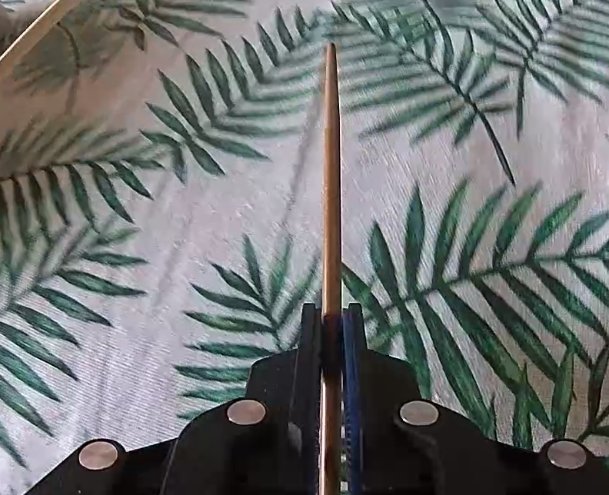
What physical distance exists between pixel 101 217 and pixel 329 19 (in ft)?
0.463

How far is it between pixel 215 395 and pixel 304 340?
0.052 m

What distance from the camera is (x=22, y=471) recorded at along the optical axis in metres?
0.136

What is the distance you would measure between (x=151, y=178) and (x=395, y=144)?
98 millimetres

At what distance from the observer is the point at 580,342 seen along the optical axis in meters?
0.132

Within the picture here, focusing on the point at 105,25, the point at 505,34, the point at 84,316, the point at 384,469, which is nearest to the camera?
the point at 384,469

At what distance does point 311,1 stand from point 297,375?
199mm

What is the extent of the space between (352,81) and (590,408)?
0.514 feet

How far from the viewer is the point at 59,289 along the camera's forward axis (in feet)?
0.548

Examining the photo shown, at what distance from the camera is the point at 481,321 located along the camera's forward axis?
5.56 inches

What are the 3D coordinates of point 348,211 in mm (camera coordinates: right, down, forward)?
(15, -12, 165)

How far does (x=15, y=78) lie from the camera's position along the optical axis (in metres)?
0.234

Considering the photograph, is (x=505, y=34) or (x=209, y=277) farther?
(x=505, y=34)

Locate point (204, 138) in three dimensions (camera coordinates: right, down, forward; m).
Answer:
(-0.042, -0.044, 0.189)

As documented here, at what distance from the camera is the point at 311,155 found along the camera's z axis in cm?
17.7

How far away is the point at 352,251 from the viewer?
6.23 inches

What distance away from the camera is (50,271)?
0.561 ft

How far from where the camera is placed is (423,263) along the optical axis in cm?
15.3

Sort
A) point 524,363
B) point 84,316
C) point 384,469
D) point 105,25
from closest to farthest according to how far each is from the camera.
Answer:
point 384,469 < point 524,363 < point 84,316 < point 105,25

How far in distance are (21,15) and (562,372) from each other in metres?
0.382

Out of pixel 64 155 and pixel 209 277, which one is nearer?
pixel 209 277

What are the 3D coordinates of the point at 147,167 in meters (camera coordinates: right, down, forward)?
(-0.065, -0.032, 0.186)

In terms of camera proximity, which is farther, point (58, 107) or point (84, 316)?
point (58, 107)
